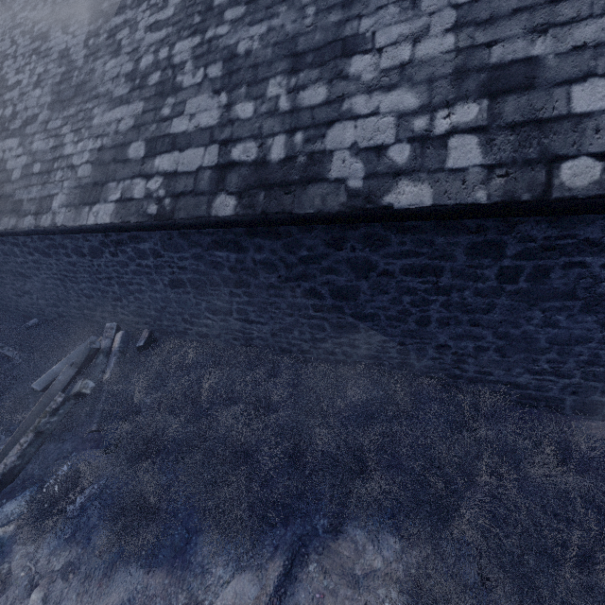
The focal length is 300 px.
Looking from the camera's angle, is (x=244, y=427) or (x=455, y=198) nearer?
(x=455, y=198)

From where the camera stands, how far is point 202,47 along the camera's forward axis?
4.06m

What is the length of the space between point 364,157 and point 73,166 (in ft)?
15.8

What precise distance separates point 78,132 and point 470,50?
5.71 m

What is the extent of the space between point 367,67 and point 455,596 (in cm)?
482

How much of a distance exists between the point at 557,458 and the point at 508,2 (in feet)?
14.4

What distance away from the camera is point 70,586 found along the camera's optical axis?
3410 millimetres

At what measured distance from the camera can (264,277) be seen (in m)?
4.14

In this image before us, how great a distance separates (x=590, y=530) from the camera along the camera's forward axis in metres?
2.68

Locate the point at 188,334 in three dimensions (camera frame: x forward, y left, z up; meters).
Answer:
(5.87, 2.21, -0.61)

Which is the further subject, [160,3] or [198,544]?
[160,3]

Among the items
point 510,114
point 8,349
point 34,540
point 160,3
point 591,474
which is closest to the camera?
point 510,114

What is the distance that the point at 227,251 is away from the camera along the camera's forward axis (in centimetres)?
408

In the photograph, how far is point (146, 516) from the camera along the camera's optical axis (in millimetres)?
3609

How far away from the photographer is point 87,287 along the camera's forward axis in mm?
6156

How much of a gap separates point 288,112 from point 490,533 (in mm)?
4615

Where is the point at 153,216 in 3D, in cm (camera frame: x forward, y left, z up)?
(394, 194, 113)

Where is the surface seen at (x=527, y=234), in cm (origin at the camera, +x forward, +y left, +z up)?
(263, -196, 59)

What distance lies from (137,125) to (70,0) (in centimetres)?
447

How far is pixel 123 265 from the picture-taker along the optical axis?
5.18 metres

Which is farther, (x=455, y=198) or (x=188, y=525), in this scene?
(x=188, y=525)

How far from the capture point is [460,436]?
11.1 ft

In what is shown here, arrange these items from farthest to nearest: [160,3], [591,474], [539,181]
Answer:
1. [160,3]
2. [591,474]
3. [539,181]
